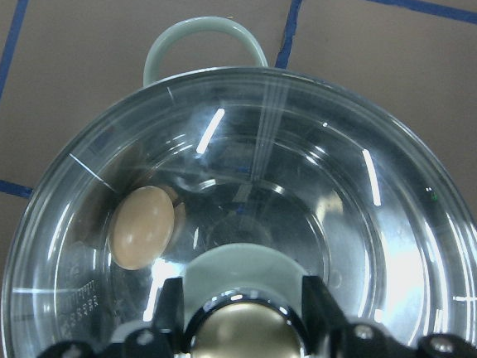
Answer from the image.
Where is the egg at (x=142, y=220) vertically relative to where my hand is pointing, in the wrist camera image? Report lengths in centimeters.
It's 0.9 cm up.
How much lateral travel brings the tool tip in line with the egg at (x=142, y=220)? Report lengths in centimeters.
Roughly 5.9 cm left.
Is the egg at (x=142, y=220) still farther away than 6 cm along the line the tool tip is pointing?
yes
